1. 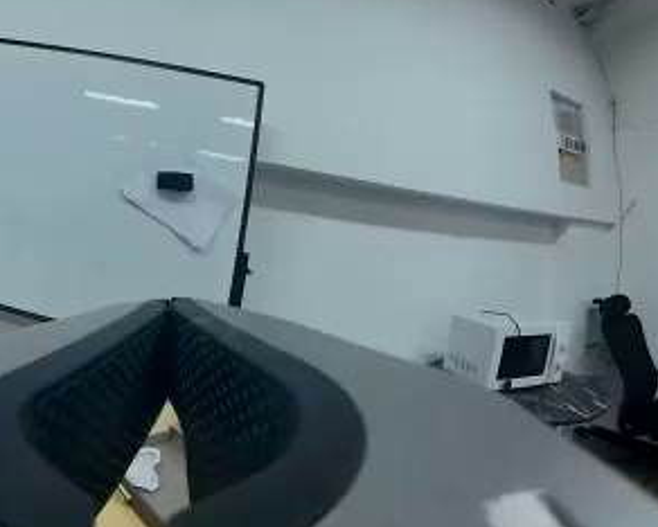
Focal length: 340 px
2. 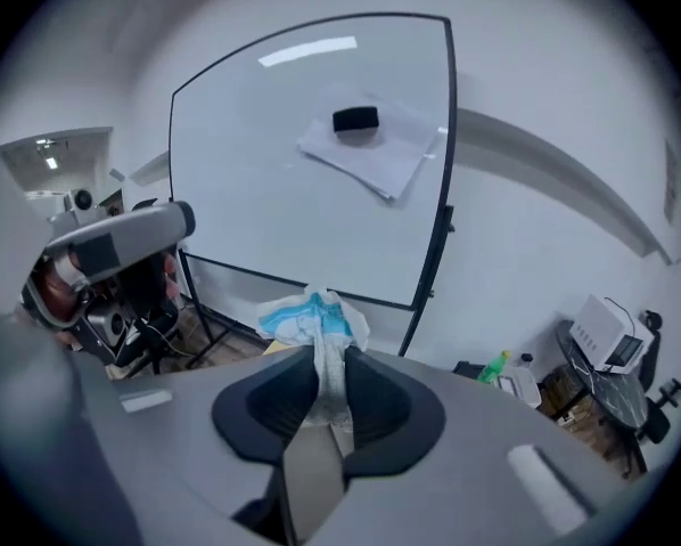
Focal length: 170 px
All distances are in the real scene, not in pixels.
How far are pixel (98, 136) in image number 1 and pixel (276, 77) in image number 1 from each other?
about 79 cm
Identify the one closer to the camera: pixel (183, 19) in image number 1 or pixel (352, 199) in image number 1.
pixel (183, 19) in image number 1
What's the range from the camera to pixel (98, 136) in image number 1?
about 83 cm
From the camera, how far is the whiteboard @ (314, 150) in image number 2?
about 42 cm
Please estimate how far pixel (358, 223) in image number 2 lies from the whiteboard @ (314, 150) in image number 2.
about 24 cm
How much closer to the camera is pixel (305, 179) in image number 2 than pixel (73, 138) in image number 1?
34 cm
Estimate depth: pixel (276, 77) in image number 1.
about 129 cm
